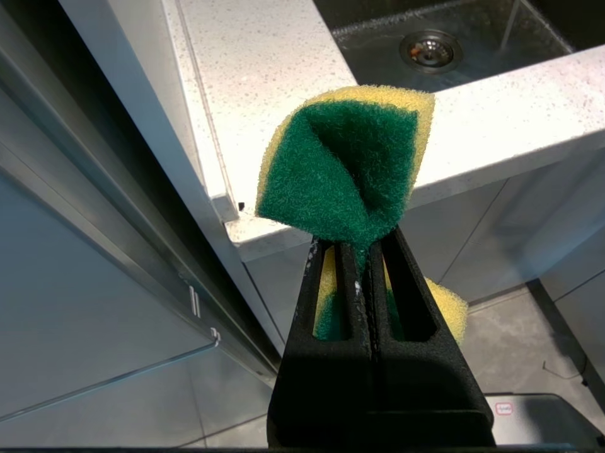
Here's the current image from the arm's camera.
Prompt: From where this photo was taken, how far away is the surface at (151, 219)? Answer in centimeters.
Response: approximately 29.0 centimeters

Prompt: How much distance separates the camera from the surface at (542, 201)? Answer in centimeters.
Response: approximately 55.1 centimeters

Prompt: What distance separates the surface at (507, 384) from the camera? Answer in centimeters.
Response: approximately 98.1 centimeters

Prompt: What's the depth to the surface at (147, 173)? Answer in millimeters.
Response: approximately 287 millimeters

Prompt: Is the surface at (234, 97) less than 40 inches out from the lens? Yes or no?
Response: yes

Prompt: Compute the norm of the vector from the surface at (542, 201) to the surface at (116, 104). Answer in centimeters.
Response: approximately 53.9 centimeters

